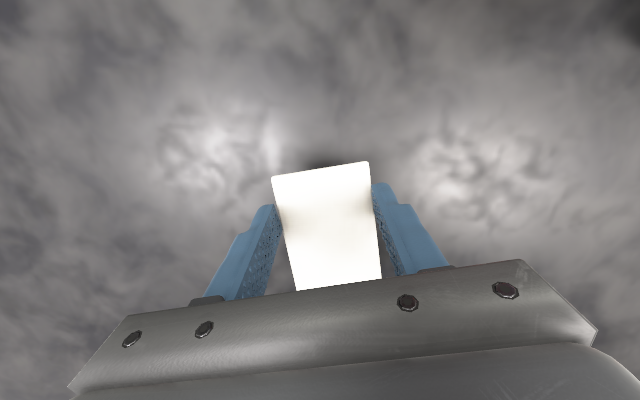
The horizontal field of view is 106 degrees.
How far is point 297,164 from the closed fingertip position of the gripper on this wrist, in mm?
50

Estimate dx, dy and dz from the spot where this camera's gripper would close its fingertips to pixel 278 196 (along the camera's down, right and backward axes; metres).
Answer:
(-0.007, -0.028, 0.002)

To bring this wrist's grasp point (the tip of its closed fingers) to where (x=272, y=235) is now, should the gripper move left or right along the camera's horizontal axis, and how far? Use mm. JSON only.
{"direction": "left", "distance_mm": 30}

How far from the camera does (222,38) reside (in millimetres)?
162

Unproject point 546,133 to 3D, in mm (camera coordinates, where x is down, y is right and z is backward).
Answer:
(-48, 162, -174)

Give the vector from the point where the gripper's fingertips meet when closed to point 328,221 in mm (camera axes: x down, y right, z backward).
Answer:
(9, 3, -1)

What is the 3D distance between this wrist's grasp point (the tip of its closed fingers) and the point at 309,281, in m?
0.05

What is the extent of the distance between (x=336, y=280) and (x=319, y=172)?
7.5 cm

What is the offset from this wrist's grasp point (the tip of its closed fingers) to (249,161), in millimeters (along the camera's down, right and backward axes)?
(-34, -57, -33)

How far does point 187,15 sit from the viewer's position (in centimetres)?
15.8

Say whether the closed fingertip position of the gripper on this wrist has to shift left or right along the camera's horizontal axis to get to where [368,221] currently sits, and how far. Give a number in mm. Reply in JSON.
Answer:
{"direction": "right", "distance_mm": 28}

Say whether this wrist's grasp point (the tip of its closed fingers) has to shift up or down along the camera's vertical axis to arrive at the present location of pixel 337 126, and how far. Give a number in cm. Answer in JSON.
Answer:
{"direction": "up", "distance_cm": 5.8}

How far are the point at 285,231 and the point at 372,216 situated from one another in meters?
0.06

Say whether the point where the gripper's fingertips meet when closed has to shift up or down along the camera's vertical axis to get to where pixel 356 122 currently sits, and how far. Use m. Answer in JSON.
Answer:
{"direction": "up", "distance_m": 0.061}

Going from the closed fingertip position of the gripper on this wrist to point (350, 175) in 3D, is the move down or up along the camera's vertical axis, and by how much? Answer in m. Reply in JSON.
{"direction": "up", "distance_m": 0.019}

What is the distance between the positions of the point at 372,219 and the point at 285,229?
5.6 centimetres

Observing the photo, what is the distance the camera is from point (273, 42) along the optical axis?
16.2 cm

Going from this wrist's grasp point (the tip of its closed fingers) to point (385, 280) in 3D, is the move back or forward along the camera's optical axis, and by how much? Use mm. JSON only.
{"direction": "back", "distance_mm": 90}

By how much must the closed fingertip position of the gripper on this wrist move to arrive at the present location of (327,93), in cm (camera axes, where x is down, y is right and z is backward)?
(-7.9, 0.2, -1.7)

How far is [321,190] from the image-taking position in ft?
0.49
